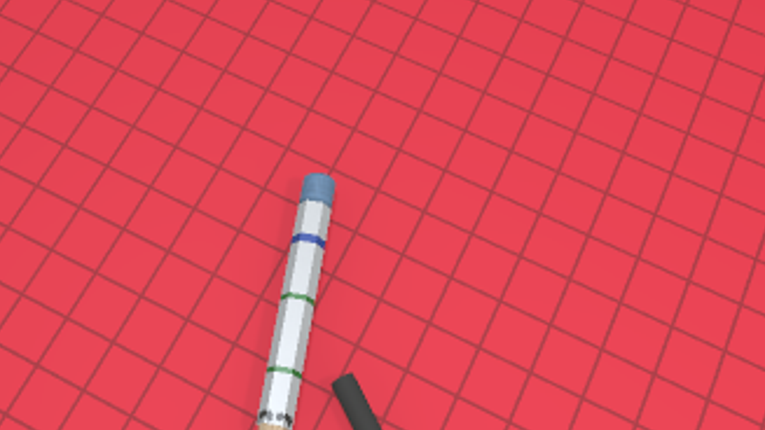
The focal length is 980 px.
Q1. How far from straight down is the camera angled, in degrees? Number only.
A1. 23

